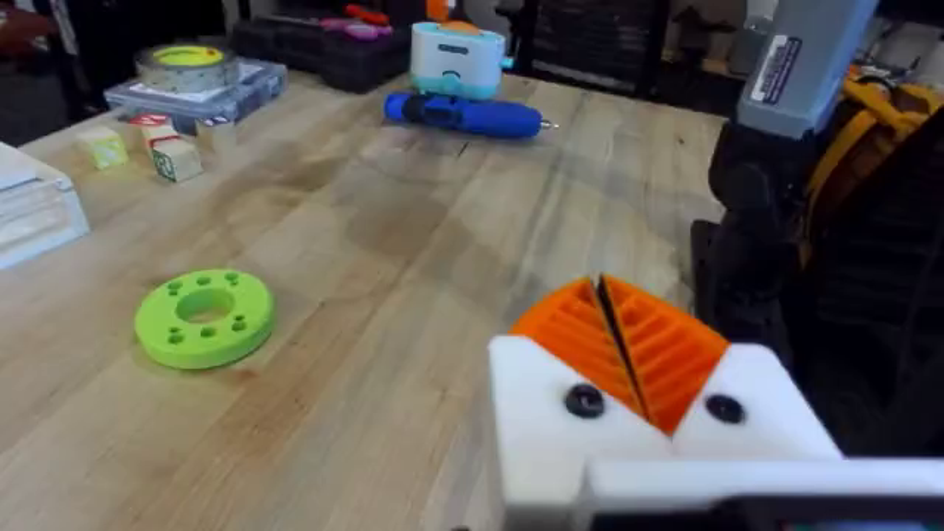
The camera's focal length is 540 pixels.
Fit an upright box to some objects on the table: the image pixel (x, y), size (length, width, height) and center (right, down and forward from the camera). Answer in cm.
green plastic ring: [207, 319]; [8.5, 8.3, 2.0]; [-18.5, 4.0, 37.5] cm

